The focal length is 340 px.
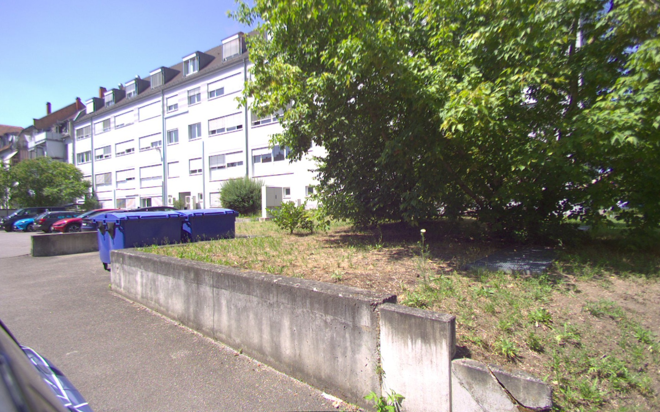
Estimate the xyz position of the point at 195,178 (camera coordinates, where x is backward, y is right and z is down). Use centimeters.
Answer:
(-3052, -1153, -225)

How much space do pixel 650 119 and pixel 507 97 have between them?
5.10 feet

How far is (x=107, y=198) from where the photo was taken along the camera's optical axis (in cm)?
4006

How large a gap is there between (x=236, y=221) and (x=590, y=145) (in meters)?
6.60

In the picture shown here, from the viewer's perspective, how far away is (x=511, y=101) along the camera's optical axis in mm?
3525

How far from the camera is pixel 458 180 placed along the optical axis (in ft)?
16.5

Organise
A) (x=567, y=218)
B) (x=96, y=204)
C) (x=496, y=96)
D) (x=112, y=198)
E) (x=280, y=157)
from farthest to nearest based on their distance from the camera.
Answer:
1. (x=96, y=204)
2. (x=112, y=198)
3. (x=280, y=157)
4. (x=567, y=218)
5. (x=496, y=96)

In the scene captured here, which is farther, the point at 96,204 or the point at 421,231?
the point at 96,204

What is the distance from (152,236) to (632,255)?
728 centimetres

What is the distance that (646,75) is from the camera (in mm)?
3106

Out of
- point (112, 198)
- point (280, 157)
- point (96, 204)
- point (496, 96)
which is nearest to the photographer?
point (496, 96)

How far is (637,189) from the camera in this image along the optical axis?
455 centimetres

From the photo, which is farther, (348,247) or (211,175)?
(211,175)

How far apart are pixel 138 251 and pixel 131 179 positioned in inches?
1424

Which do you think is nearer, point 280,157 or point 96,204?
point 280,157

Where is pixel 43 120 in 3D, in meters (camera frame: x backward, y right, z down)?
(-53.69, -44.00, -12.83)

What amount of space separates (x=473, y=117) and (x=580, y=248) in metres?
2.68

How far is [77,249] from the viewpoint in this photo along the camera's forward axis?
11371mm

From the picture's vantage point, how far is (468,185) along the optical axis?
5206 mm

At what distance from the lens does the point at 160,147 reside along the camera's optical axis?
38577 mm

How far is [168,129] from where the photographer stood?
108 feet

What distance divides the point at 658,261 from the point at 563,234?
1360mm

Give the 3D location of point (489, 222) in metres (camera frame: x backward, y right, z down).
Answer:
(-6.45, 3.10, 0.32)
